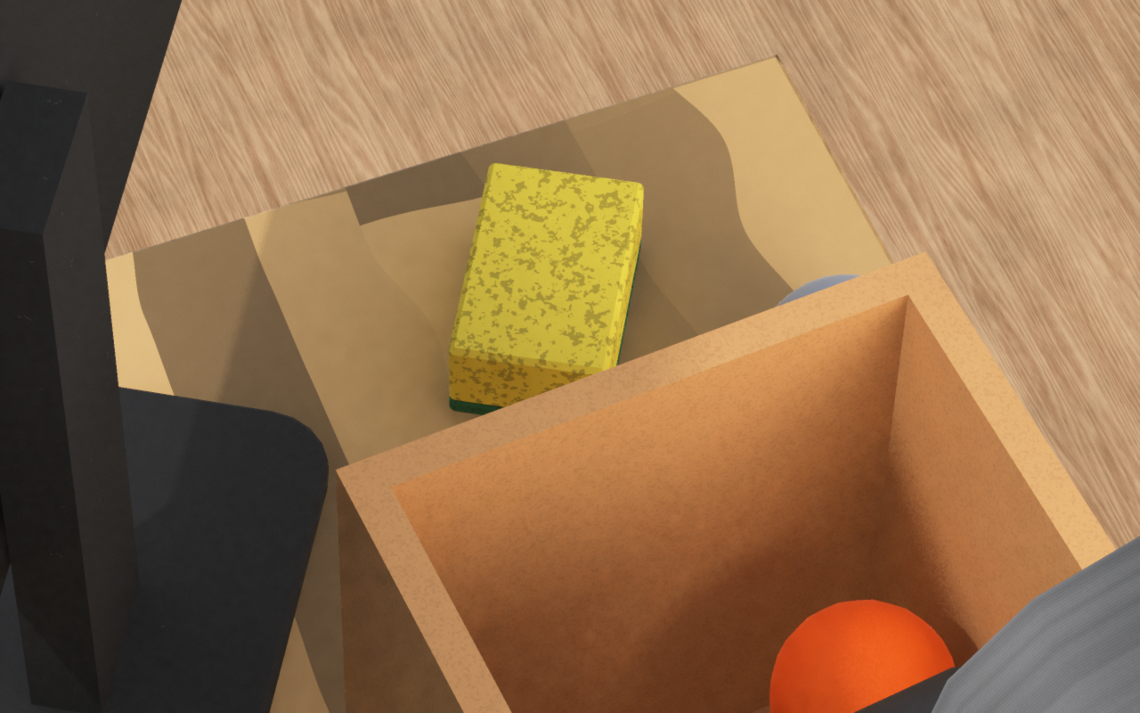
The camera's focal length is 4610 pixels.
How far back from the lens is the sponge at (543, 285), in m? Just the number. 1.66
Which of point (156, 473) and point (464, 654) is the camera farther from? point (156, 473)
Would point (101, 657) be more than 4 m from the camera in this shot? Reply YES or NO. NO
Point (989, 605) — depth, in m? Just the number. 1.46
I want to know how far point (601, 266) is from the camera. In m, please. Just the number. 1.66
